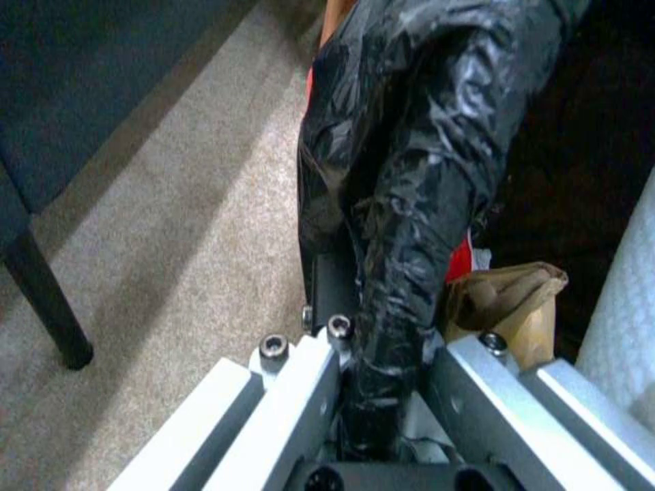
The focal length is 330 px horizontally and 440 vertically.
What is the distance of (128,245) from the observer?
18.31 inches

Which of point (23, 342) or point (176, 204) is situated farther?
point (176, 204)

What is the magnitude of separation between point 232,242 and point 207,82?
0.316m

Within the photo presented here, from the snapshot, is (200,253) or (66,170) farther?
(200,253)

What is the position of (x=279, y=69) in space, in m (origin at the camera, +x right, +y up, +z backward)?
(-0.110, 0.302, -0.765)

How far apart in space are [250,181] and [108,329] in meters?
0.274

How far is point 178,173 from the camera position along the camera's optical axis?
0.550m

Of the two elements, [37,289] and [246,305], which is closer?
[37,289]

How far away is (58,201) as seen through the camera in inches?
18.64

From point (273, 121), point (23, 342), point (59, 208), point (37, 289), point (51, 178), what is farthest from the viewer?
point (273, 121)

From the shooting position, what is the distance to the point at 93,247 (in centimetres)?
45.1

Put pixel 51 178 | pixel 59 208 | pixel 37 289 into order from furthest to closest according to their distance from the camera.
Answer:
1. pixel 59 208
2. pixel 37 289
3. pixel 51 178

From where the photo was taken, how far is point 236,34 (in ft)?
2.596

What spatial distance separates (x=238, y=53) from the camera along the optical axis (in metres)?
0.756

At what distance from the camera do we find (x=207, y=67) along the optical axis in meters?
0.704

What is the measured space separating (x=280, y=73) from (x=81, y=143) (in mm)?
550

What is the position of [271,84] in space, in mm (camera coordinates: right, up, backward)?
(-121, 263, -730)

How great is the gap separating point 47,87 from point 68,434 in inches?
10.64

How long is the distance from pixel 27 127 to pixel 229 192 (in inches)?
13.38

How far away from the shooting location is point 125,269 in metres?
0.446

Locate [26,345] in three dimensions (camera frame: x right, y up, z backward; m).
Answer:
(-0.340, -0.086, -0.373)

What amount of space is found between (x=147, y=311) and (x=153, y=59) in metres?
0.232

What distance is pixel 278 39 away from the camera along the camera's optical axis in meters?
0.826
